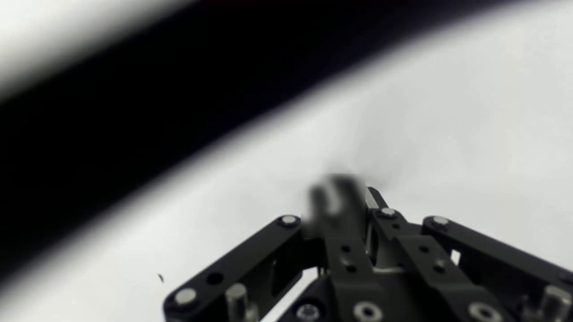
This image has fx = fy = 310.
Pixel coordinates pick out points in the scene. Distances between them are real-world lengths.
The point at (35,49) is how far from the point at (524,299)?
8.6 in or so.
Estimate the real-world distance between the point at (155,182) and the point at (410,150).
About 5.5 in apart.
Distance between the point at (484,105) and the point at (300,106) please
Roughly 3.5 in in a straight line.
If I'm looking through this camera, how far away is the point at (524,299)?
I'd say 3.7 in.
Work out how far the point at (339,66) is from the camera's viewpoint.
It's about 5.6 in away.
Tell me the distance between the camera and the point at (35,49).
The depth is 5.7 in.
